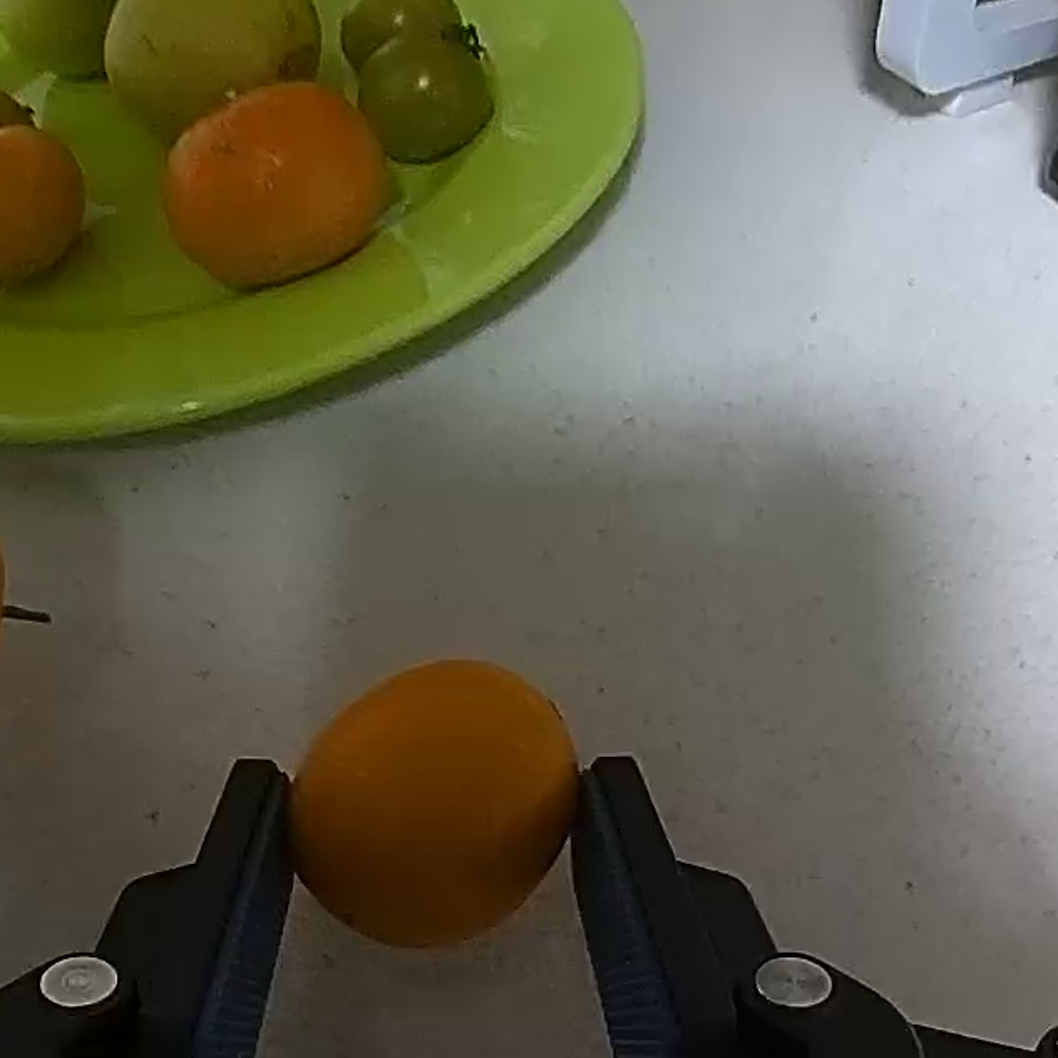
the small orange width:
36 millimeters.
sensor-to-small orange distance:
109 millimeters.
